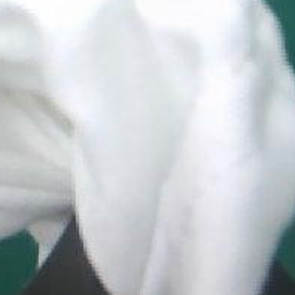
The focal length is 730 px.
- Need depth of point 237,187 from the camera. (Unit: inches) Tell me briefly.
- 3.4 in.
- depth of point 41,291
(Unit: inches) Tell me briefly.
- Close to 3.5 in.
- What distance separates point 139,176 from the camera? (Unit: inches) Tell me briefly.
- About 3.5 in from the camera.
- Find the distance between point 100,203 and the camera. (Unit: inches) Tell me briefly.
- 3.5 in, roughly.
